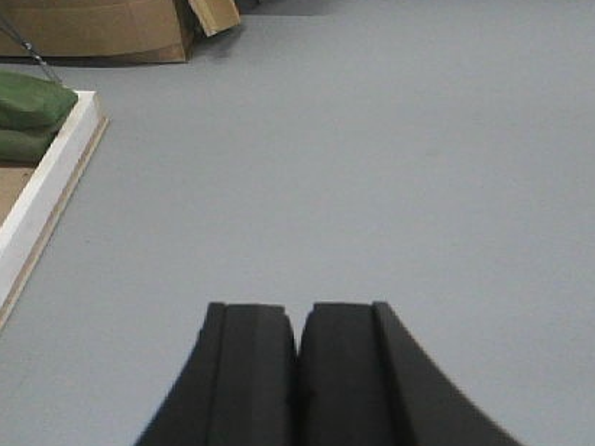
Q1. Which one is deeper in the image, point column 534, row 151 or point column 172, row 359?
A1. point column 534, row 151

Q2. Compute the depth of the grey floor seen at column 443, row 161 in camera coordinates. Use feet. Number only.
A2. 5.5

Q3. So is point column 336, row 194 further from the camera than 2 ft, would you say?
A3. Yes.

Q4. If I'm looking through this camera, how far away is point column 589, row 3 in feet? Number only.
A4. 7.6

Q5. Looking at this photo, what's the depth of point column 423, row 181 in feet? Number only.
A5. 5.3

